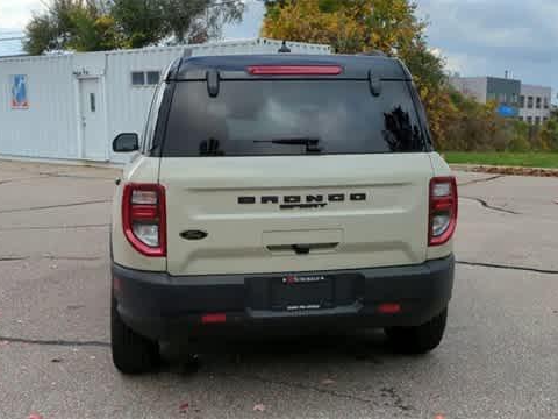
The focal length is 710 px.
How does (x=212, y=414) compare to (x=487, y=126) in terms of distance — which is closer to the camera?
(x=212, y=414)

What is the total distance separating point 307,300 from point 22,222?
7451 mm

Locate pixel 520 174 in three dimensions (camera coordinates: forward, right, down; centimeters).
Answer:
(1612, 551, -81)

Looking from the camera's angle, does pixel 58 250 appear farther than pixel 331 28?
No

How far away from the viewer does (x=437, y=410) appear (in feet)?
12.6

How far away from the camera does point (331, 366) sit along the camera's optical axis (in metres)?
4.50

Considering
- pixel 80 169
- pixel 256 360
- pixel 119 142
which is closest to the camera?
pixel 256 360

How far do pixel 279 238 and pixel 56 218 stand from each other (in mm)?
7608

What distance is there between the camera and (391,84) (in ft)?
13.1

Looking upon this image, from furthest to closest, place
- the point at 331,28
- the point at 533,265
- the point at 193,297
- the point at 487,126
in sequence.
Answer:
the point at 487,126 > the point at 331,28 > the point at 533,265 > the point at 193,297

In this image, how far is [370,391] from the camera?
410 centimetres

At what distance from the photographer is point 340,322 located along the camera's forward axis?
376 cm

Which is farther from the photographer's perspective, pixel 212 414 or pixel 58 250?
pixel 58 250

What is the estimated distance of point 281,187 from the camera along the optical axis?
3.66 metres

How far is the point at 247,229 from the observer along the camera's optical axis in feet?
12.0

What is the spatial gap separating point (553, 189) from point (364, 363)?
33.9 ft

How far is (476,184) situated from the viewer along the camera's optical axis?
14.5 meters

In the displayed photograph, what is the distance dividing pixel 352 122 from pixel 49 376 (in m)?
2.40

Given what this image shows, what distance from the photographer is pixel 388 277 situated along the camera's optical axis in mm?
3785

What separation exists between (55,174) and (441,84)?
17.7m

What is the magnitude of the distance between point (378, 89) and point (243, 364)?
6.31 feet

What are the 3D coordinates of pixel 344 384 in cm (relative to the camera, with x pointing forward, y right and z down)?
(420, 39, 104)

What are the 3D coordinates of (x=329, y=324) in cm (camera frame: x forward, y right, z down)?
(375, 27, 61)
